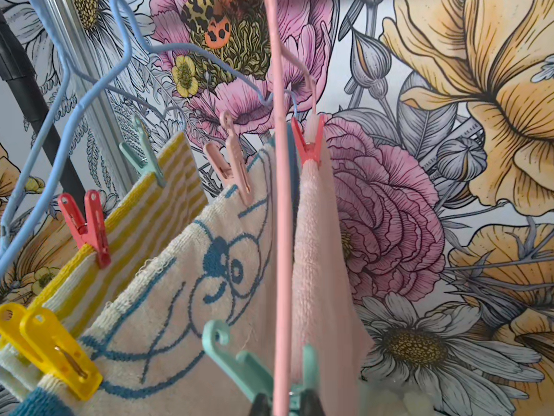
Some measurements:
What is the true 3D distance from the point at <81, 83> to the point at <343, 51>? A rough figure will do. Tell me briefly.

approx 54 cm

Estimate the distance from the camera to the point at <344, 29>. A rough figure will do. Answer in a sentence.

I'd say 38 cm.

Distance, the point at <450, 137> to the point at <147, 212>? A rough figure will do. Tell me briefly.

Best guess: 34 cm.

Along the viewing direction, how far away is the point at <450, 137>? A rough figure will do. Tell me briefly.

Around 37 cm.

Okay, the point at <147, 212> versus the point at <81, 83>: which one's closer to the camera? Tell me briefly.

The point at <147, 212>, I think.

